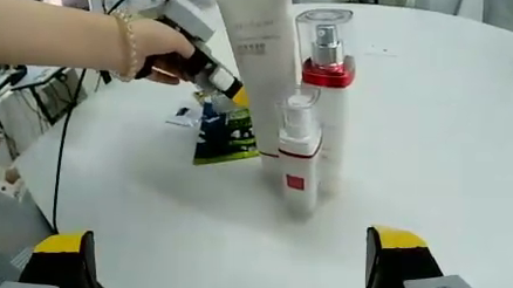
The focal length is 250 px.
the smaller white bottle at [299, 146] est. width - 2.9 centimeters
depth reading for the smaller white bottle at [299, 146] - 16.4 centimeters
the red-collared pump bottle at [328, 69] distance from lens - 16.1 centimeters
